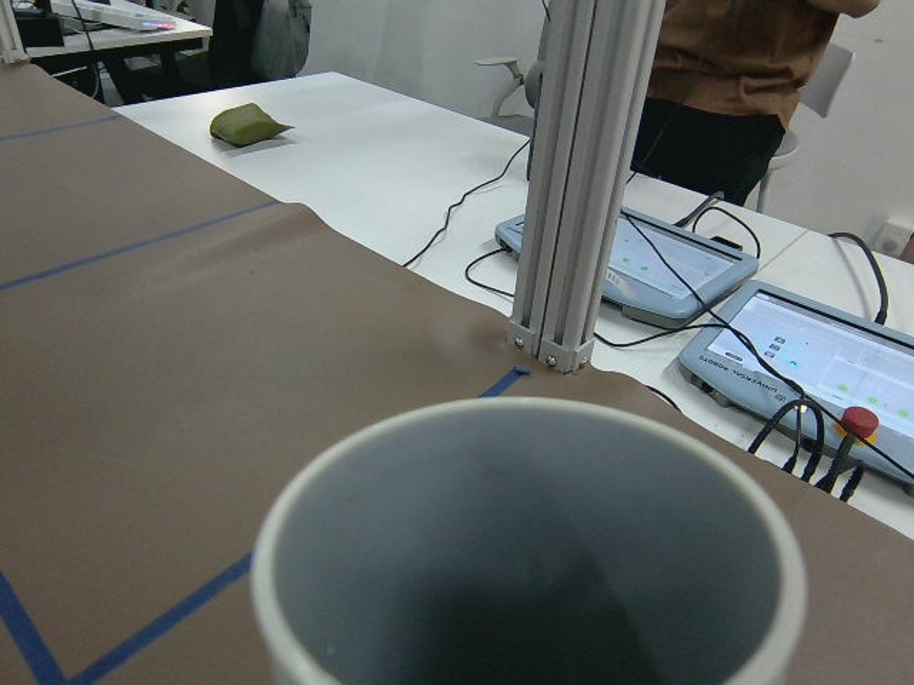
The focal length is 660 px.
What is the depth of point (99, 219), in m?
0.711
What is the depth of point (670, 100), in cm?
136.0
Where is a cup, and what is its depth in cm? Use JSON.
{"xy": [529, 541], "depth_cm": 15.4}
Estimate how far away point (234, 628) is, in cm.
33.9
